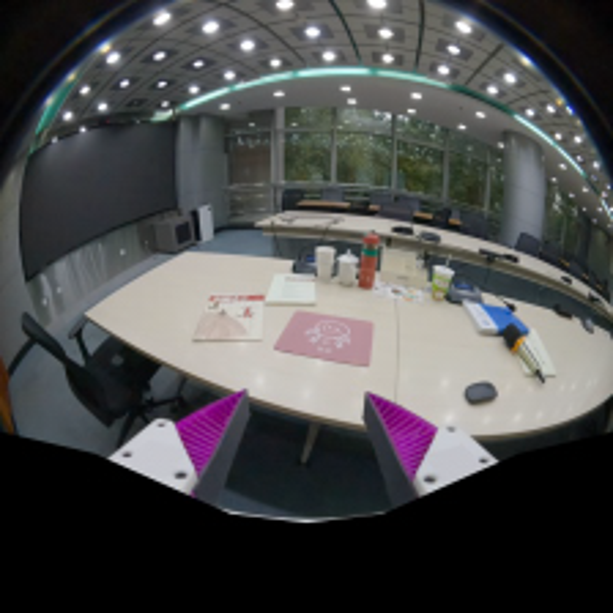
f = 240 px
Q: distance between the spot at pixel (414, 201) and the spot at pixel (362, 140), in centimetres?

183.2 centimetres

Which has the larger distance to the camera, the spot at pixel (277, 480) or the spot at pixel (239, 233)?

the spot at pixel (239, 233)

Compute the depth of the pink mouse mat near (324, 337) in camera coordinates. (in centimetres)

68.9 centimetres

